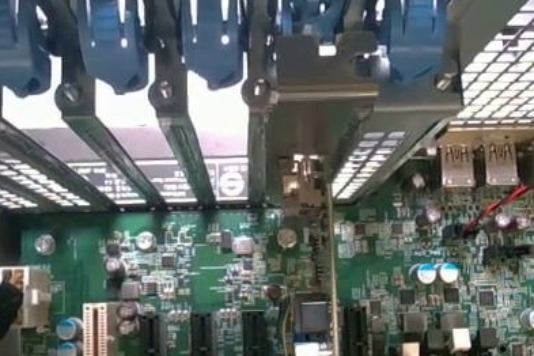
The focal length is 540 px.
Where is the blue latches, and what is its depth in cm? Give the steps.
Pixel: (108, 31)
Opposite edges: (82, 44), (140, 33)
Apparent size = sqrt((140 - 82)^2 + (44 - 33)^2) = 59 px
True size ≈ 1.1 cm
Depth = focal length * true size / apparent size = 540 * 1.1 / 59 = 10.1 cm
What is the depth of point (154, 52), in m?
0.113
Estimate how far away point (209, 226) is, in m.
0.225
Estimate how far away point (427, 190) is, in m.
0.227
